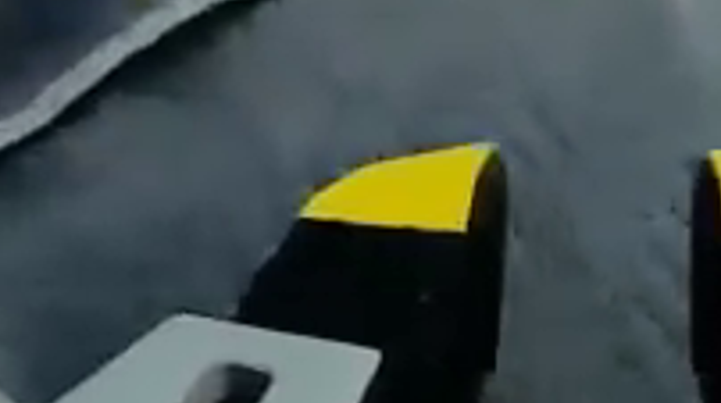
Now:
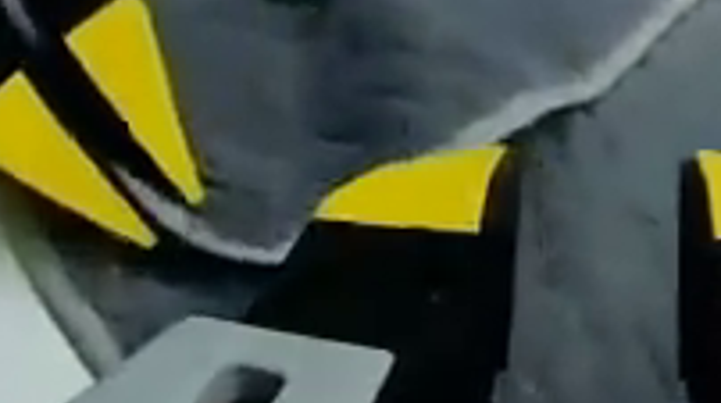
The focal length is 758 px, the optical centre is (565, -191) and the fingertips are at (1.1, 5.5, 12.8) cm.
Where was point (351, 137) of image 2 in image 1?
[40, 42]
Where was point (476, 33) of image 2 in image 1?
out of view
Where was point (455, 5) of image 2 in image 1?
out of view
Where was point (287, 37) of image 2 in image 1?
out of view
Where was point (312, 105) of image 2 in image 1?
[11, 20]
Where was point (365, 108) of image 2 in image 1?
[55, 17]
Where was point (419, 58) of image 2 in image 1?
out of view
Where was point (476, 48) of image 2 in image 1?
out of view
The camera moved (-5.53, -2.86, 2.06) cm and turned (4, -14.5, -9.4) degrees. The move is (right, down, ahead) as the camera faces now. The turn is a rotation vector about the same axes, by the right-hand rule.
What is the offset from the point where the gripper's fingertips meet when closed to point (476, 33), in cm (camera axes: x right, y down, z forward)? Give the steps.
In image 1: out of view, so can't triangulate
Depth by eye ~ 23.1 cm
Right of the camera ~ -2.8 cm
Down from the camera ~ 7.1 cm
Offset = (right, down, depth) - fingertips = (-2.8, 7.1, 23.1) - (1.1, 5.5, 12.8) = (-3.9, 1.6, 10.3) cm
Would closing now pinch that exact spot? no
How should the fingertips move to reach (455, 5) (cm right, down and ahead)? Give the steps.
In image 1: out of view, so can't triangulate
Depth by eye ~ 24.7 cm
Right of the camera ~ -3.7 cm
Down from the camera ~ 6.6 cm
Offset = (right, down, depth) - fingertips = (-3.7, 6.6, 24.7) - (1.1, 5.5, 12.8) = (-4.8, 1.1, 11.9) cm
Would closing now pinch that exact spot? no
